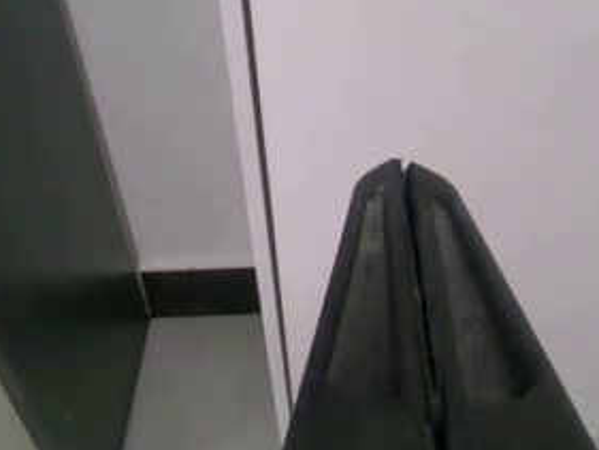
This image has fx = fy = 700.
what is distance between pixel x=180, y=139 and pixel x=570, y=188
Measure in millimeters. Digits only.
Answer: 398
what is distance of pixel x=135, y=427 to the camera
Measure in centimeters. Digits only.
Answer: 70.4
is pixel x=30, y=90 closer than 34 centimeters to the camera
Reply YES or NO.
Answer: NO
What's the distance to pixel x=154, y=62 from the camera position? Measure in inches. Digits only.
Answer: 23.9
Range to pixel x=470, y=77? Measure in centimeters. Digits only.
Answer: 31.4
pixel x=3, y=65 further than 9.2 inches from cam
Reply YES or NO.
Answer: YES
